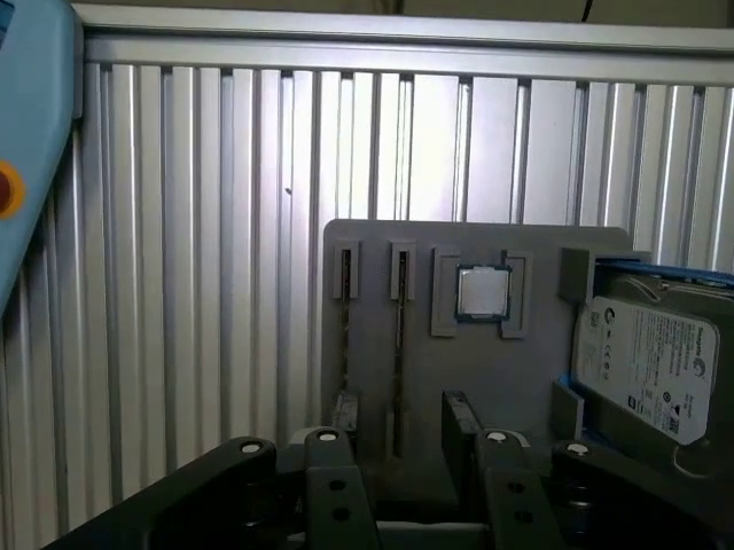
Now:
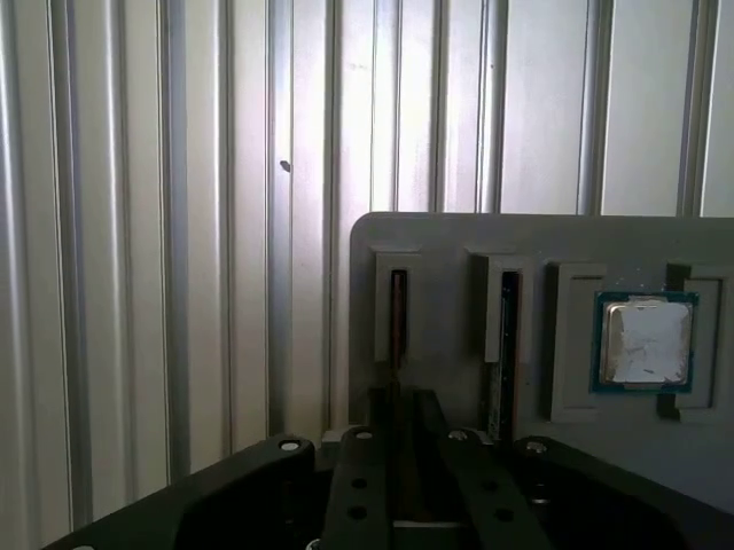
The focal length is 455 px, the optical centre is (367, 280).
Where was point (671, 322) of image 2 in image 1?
[496, 281]
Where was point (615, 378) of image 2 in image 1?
[466, 311]
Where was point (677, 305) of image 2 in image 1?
[499, 272]
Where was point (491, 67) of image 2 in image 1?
[404, 138]
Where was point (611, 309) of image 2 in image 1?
[463, 274]
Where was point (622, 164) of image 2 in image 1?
[477, 193]
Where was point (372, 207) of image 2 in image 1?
[336, 215]
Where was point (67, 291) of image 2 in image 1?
[165, 260]
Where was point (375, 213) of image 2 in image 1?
[338, 219]
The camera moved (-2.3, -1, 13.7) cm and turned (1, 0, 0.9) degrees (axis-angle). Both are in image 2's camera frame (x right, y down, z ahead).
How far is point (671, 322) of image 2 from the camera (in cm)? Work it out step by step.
In image 1: (496, 281)
Lens distortion: small
Without the rotation = (496, 281) rotated by (-1, 0, -0.9) degrees = (496, 287)
Disparity in x = 496 − 671 = -175 px
Pixels from centre = 496 − 367 = 129 px
Depth = (focal length × move right − pixels from centre × move ahead) ÷ disparity = (455 × (-2.3) − 129 × 13.7) ÷ (-175) = (-1046.5 − 1767.3) ÷ (-175) = -2813.8 ÷ (-175) = 16.1 cm
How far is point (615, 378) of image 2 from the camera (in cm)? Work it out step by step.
In image 1: (466, 311)
Lens distortion: small
Without the rotation = (466, 311) rotated by (-1, 0, -0.9) degrees = (467, 317)
Disparity in x = 467 − 615 = -148 px
Pixels from centre = 467 − 367 = 100 px
Depth = (focal length × move right − pixels from centre × move ahead) ÷ disparity = (455 × (-2.3) − 100 × 13.7) ÷ (-148) = (-1046.5 − 1370) ÷ (-148) = -2416.5 ÷ (-148) = 16.3 cm
